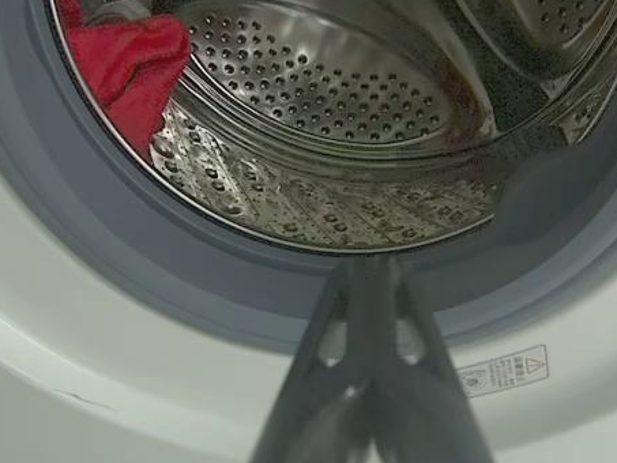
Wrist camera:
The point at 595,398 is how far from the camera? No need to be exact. 362 mm
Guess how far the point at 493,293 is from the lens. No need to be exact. 344 mm
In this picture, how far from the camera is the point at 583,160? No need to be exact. 334 mm
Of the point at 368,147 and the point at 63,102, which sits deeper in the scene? the point at 368,147
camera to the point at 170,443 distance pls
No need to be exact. 412 mm
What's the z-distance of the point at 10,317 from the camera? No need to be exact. 396 mm
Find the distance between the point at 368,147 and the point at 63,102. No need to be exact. 423 mm
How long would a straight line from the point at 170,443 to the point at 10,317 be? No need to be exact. 117 mm
